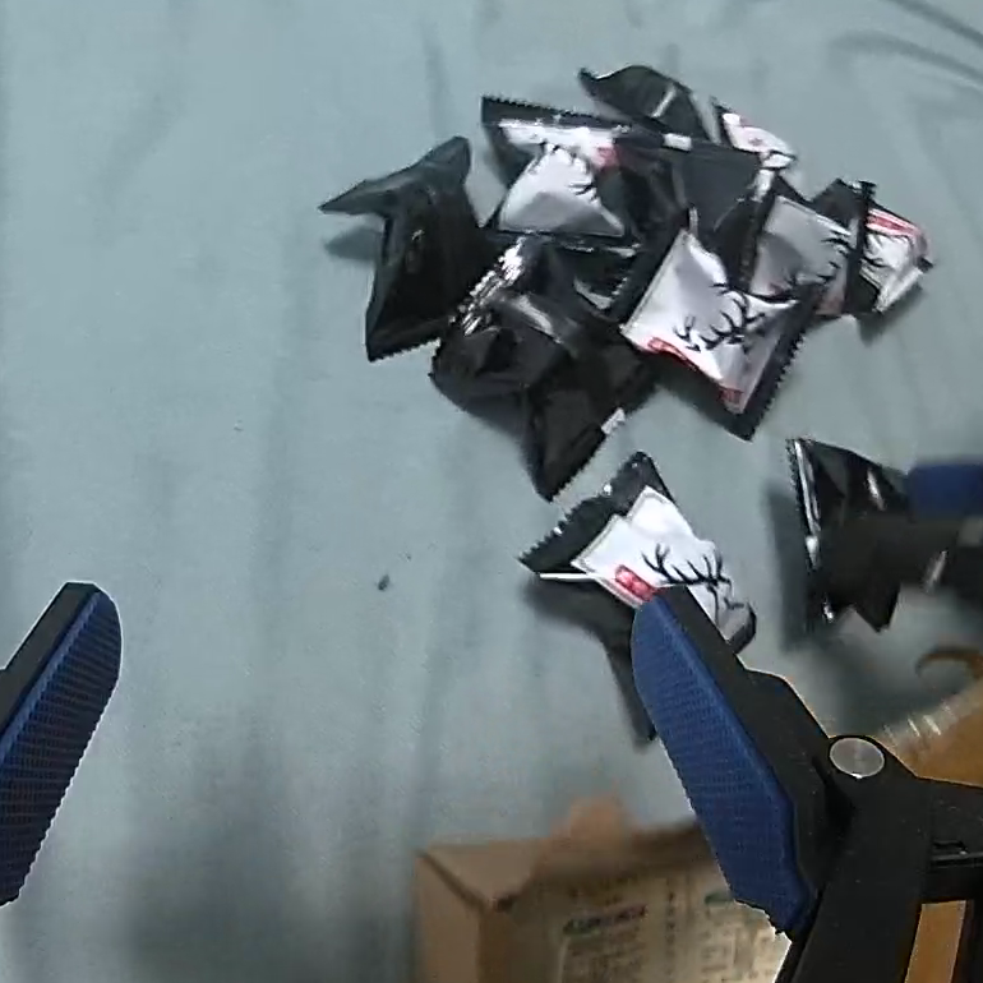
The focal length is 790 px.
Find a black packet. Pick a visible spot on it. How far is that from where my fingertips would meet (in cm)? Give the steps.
Where the fingertips would meet: at (378, 587), depth: about 13.1 cm
Black packet: at (433, 244), depth: about 23.7 cm
Forward = object depth - fingertip depth = 23.7 - 13.1 = 10.6 cm
Right of the fingertips: about 1.6 cm
Down from the fingertips: about -7.7 cm
Straight-line distance = sqrt(forward^2 + right^2 + down^2) = sqrt(10.6^2 + 1.6^2 + (-7.7)^2) = 13.2 cm
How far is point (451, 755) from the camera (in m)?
0.191
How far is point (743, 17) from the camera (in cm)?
37.7
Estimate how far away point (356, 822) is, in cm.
17.9
